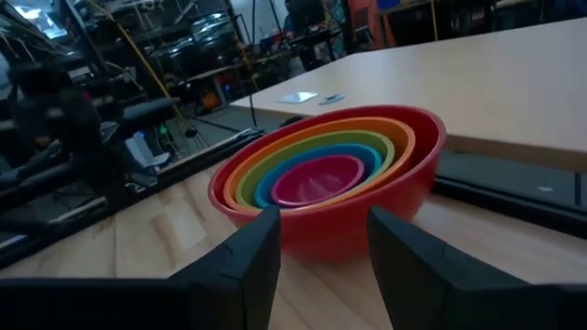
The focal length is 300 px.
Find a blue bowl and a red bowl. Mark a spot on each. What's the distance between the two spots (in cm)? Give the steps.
Blue bowl: at (353, 149), depth: about 36.6 cm
Red bowl: at (323, 177), depth: about 36.8 cm
Offset across the image: about 5.0 cm
Depth offset = 36.8 - 36.6 = 0.2 cm
Distance = sqrt(offset across the image^2 + depth offset^2) = sqrt(5.0^2 + 0.2^2) = 5.0 cm
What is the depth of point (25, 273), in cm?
51.8
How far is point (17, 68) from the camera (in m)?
0.44
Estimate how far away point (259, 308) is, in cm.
7.3
